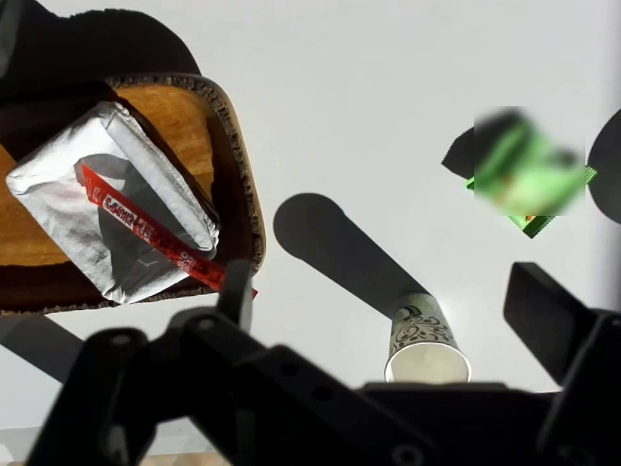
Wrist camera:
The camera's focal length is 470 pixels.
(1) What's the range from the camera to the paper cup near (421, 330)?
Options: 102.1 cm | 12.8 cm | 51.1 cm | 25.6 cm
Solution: 51.1 cm
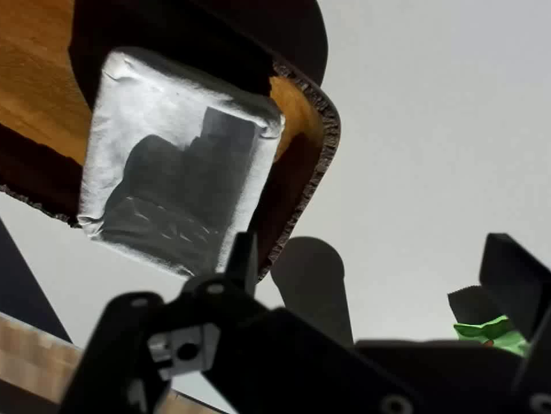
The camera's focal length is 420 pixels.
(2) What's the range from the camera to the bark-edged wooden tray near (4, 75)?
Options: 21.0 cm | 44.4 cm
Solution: 44.4 cm
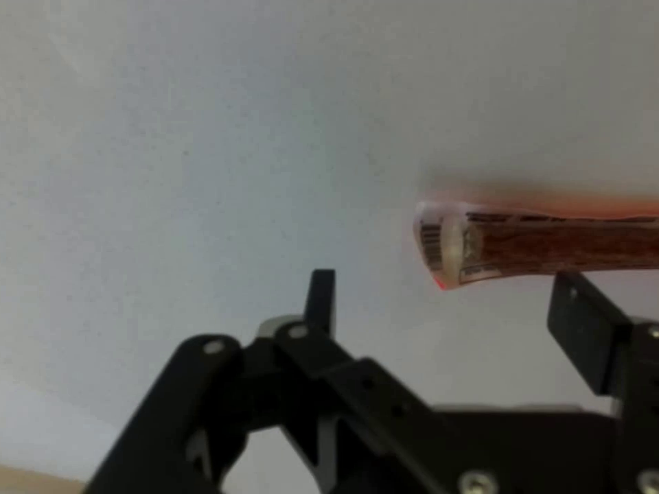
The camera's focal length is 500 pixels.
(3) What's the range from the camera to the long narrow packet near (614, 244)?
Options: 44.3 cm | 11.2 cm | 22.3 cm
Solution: 22.3 cm
